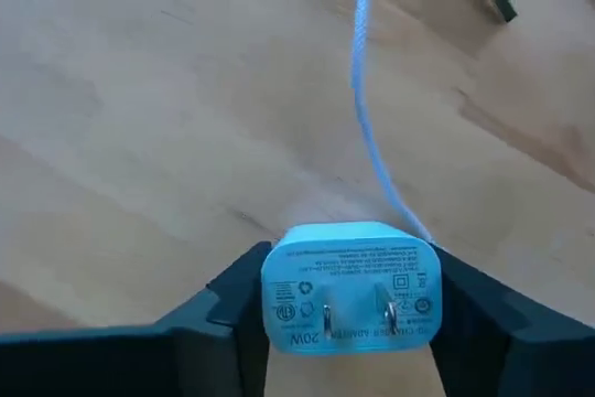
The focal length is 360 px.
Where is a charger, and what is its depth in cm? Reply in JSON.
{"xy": [353, 274], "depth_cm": 8.0}
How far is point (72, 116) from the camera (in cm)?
12.6
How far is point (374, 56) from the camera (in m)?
0.13
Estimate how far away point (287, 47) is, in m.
0.12
